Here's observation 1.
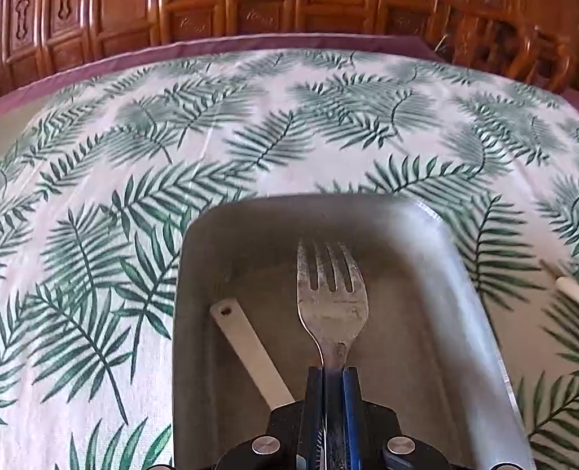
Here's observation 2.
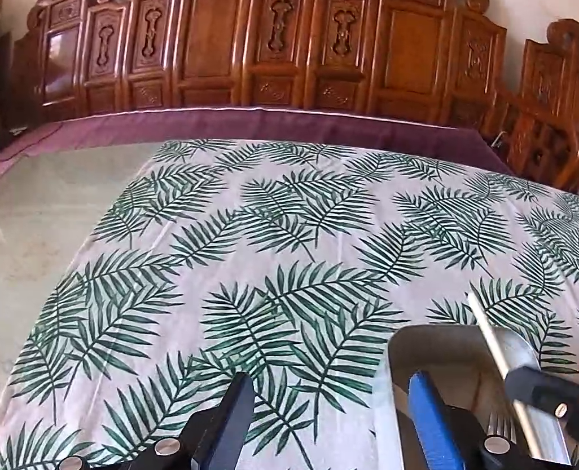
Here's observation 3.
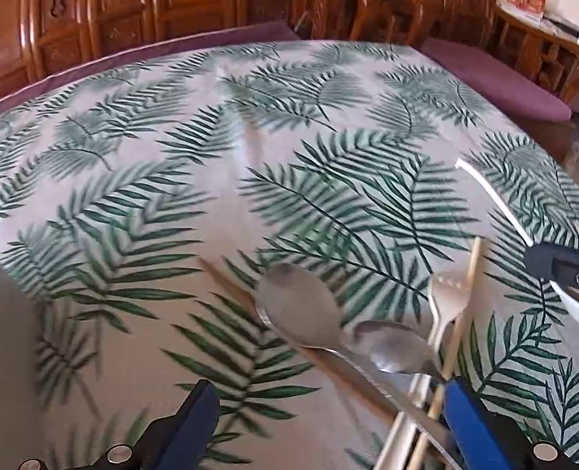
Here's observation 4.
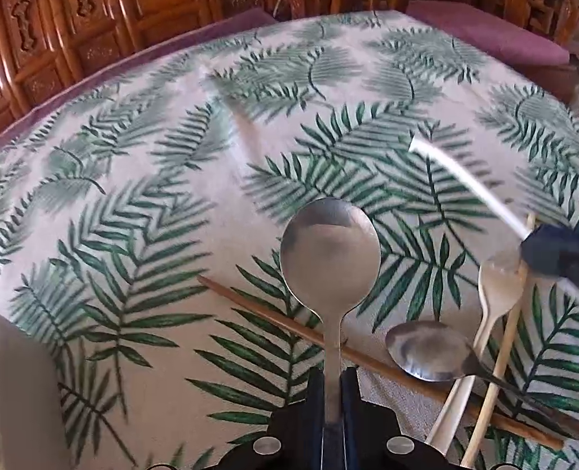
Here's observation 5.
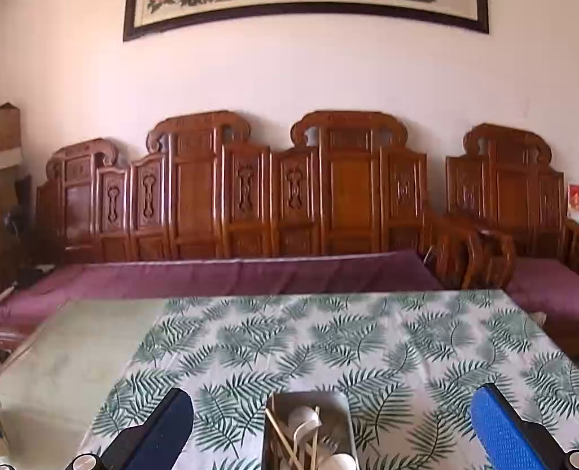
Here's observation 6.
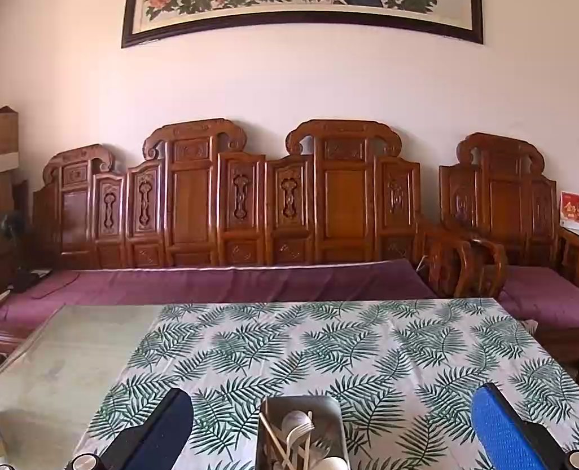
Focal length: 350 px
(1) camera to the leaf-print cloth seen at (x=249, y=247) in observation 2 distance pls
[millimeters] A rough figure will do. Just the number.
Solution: 373
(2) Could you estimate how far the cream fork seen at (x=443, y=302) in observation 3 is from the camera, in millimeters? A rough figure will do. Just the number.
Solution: 167
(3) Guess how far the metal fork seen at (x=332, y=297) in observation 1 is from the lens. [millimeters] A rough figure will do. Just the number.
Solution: 133
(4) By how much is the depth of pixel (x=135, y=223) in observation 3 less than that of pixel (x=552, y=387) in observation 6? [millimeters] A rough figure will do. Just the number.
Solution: 268
